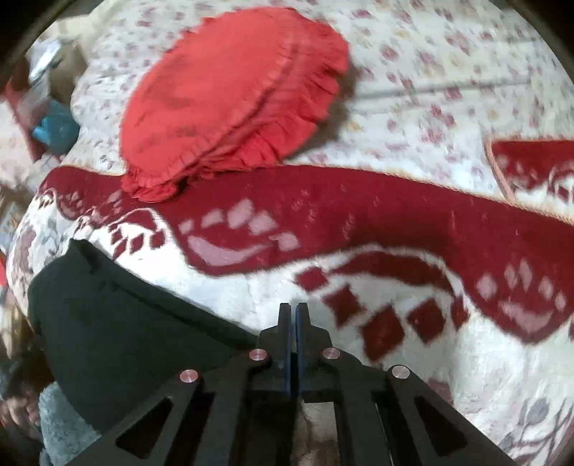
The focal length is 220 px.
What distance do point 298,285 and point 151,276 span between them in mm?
136

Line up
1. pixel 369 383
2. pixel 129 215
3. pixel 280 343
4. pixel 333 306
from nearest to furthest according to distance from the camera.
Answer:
pixel 369 383
pixel 280 343
pixel 333 306
pixel 129 215

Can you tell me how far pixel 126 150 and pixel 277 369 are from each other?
1.233 feet

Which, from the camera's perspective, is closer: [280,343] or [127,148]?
[280,343]

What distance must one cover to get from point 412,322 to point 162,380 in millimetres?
166

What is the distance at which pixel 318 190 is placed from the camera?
18.1 cm

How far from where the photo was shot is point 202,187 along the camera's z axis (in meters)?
0.22

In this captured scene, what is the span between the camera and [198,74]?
0.19 m

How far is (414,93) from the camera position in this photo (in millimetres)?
225

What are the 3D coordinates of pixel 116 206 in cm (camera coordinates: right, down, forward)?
(-25.9, -7.1, 25.3)

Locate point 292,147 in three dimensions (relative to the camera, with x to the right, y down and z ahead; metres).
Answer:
(0.004, -0.120, 0.229)

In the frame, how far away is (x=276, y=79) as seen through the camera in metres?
0.18

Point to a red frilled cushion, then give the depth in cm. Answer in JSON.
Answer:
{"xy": [233, 97], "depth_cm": 19.3}

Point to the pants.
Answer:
[126,323]

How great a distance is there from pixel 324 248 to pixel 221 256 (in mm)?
79

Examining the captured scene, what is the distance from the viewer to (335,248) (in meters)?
0.15

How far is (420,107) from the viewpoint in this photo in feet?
0.78

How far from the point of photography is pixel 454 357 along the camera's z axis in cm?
9.5

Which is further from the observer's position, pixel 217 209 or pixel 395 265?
pixel 217 209
